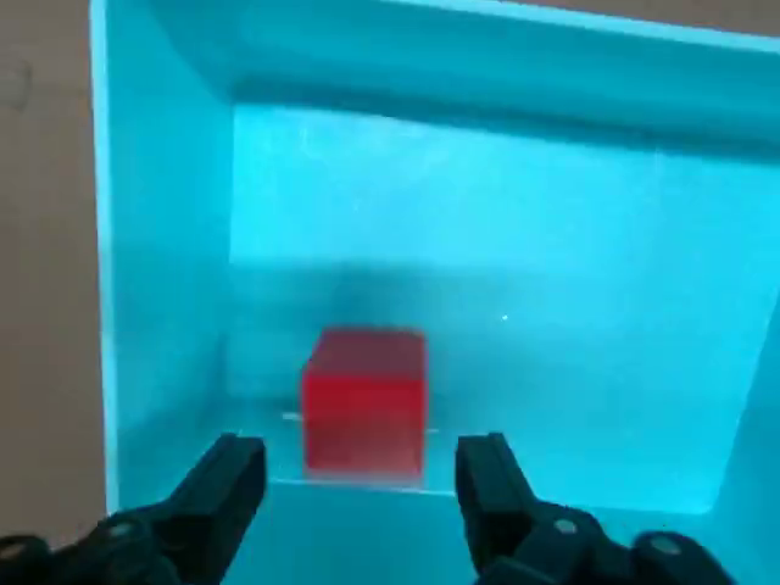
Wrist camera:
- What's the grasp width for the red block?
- 4.7 cm.
